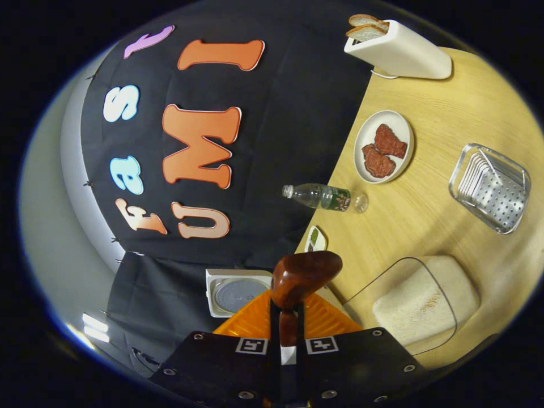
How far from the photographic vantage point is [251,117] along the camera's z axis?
1.773 feet

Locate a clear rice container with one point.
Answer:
(419, 300)

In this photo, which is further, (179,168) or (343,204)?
(179,168)

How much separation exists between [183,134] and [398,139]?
0.659 meters

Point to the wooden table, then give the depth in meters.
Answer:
[430,221], 0.228 meters

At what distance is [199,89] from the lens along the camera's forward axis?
0.455 m

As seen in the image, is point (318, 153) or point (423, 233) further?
point (318, 153)

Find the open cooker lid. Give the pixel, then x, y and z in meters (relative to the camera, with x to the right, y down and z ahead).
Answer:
(235, 292), at (-0.116, 0.303, 0.487)

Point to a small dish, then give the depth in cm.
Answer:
(315,239), 69.9 cm

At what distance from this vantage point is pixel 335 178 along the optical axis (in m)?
0.638

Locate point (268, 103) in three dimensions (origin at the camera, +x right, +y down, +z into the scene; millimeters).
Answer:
(-18, -369, 509)

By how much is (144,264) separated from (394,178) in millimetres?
1428

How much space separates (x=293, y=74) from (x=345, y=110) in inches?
8.84

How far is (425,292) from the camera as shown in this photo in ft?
0.516

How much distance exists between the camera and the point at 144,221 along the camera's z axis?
2.701 ft

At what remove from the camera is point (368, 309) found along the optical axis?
12.58 inches

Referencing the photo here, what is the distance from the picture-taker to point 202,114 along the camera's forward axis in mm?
517

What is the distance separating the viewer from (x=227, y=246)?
3.262 ft

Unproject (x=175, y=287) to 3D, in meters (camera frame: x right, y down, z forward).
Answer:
(-0.651, 0.616, 0.968)

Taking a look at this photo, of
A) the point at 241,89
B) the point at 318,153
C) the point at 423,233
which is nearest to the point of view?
the point at 423,233

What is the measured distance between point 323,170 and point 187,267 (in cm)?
105.4

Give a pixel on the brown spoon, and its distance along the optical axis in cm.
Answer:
(302, 275), 7.9 cm

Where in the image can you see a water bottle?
[326,198]
